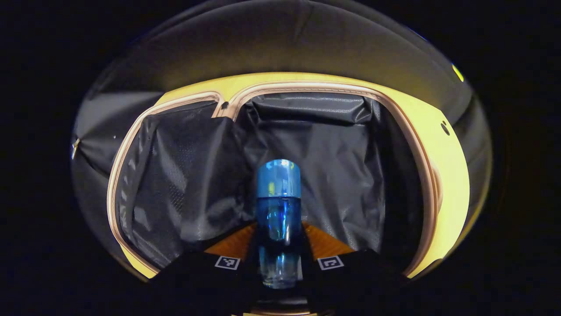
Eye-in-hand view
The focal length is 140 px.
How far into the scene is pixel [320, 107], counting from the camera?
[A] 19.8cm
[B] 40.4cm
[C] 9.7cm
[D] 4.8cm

A

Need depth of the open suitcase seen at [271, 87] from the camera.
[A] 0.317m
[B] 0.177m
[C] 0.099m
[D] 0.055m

B

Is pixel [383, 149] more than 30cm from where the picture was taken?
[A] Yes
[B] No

B

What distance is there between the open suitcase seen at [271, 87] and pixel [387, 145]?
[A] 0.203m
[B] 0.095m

A

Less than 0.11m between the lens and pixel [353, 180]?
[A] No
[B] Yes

A

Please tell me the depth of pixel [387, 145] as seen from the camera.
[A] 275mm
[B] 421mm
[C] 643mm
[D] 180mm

D

